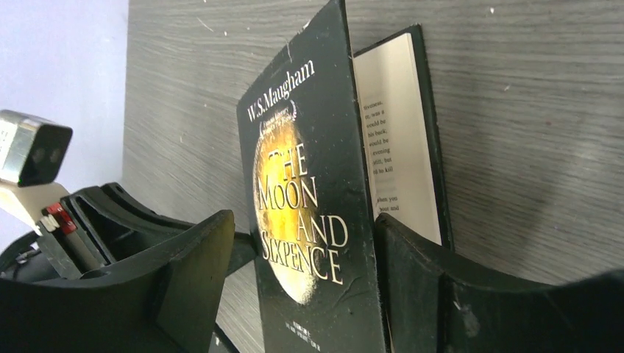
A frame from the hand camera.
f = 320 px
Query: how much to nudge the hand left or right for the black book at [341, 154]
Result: 0.017 meters to the right.
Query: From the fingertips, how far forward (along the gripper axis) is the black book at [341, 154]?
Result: 0.016 meters.
